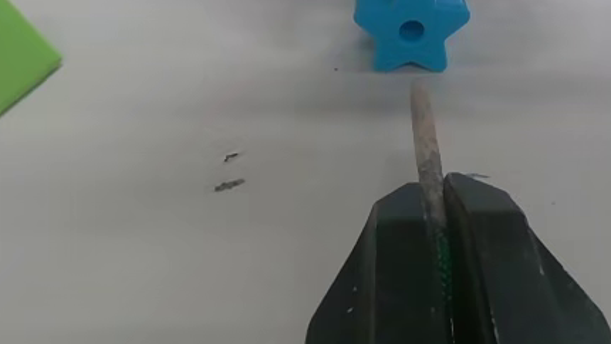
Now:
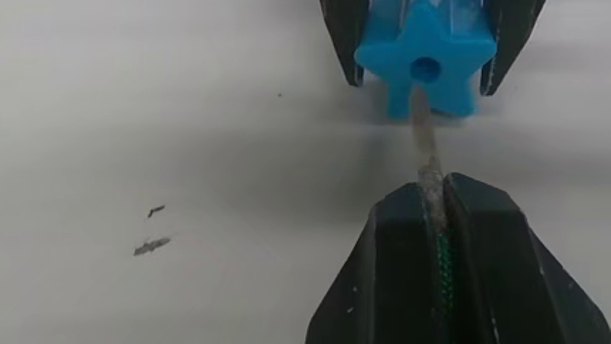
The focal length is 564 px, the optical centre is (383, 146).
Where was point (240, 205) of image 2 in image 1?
[305, 155]
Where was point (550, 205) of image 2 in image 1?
[574, 165]
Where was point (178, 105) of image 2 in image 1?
[245, 74]
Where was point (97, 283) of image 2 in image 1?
[184, 211]
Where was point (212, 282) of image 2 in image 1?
[283, 213]
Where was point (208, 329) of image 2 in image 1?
[281, 248]
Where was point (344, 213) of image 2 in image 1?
[395, 165]
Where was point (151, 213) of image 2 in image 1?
[227, 159]
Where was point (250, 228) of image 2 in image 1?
[314, 173]
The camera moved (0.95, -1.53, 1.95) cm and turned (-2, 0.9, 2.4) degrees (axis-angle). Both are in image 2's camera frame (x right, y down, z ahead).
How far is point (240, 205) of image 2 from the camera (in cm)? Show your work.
In image 1: (305, 155)
Lens distortion: small
With the camera's turn undone = (305, 155) rotated by (2, -0.9, -2.4) degrees = (296, 139)
Disparity in y = 139 - 205 = -66 px
Pixels from centre = 139 - 146 = -7 px
Depth = (focal length · move down - pixels from centre · move ahead) / disparity = (564 · (-1.53) - (-7) · 1.95) / (-66) = (-862.92 - (-13.65)) / (-66) = -849.27 / (-66) = 12.9 cm
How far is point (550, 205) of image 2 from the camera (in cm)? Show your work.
In image 1: (574, 165)
Lens distortion: small
With the camera's turn undone = (574, 165) rotated by (2, -0.9, -2.4) degrees = (564, 137)
Disparity in y = 137 - 205 = -68 px
Pixels from centre = 137 - 146 = -9 px
Depth = (focal length · move down - pixels from centre · move ahead) / disparity = (564 · (-1.53) - (-9) · 1.95) / (-68) = (-862.92 - (-17.55)) / (-68) = -845.37 / (-68) = 12.4 cm
